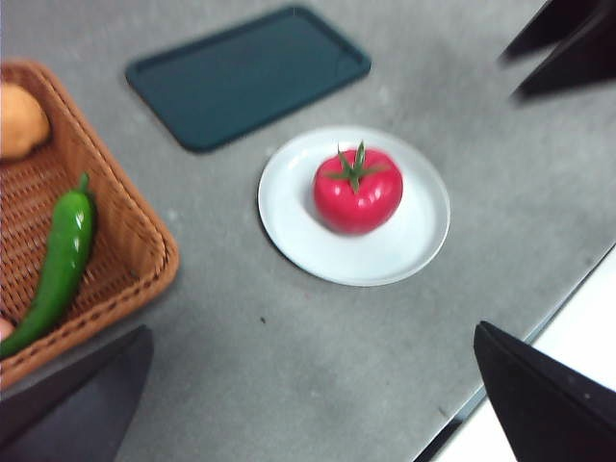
In the gripper's forward direction, the gap from the tips to the green pepper measures 21.7 cm.
The lateral offset of the tomato from the gripper fingertips is 3.8 cm right.
Projected onto the approach axis, the distance from the fingertips to the tomato comes to 27.6 cm.
Straight-line range from the fingertips to the tray @ (133, 264): 28.0 cm.
The depth of the white plate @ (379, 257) is 40.9 cm.
